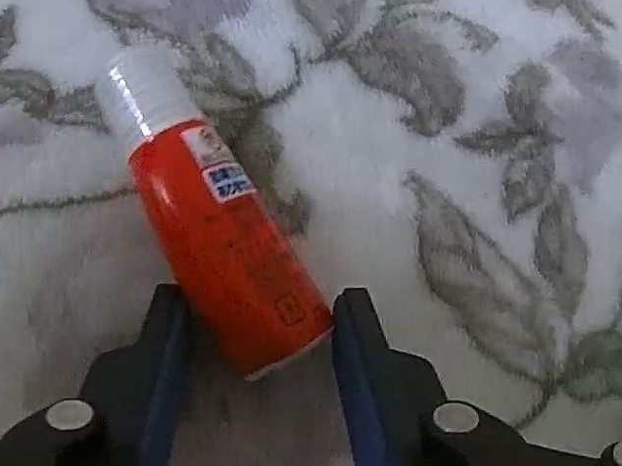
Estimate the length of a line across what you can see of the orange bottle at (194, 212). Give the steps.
Actual size ≈ 2.2 cm
Opposite edges: (157, 235), (249, 179)
Size in pixels = sqrt((249 - 157)^2 + (235 - 179)^2) = 108 px
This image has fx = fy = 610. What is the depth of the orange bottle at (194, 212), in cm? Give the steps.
Distance from the camera = focal length * actual size / size in pixels = 610 * 2.2 / 108 = 12.4 cm
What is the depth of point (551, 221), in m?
0.15
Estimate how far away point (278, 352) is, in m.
0.11
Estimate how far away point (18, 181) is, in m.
0.14
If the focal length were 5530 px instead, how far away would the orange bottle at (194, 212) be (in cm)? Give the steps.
Distance from the camera = focal length * actual size / size in pixels = 5530 * 2.2 / 108 = 112.6 cm
